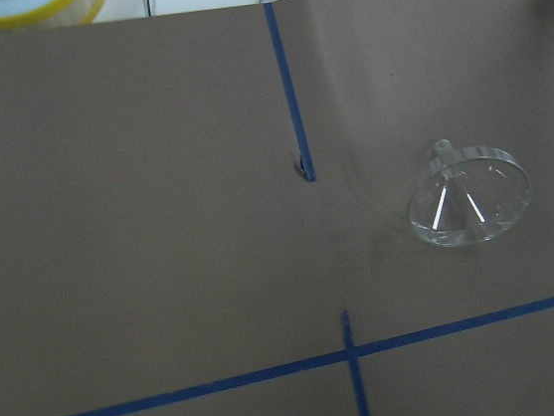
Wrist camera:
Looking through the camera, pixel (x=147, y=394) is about 42.1 cm away.
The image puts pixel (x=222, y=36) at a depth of 53.4 cm.
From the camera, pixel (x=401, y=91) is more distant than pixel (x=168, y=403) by 11.5 cm.
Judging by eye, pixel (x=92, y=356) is 42.7 cm from the camera.
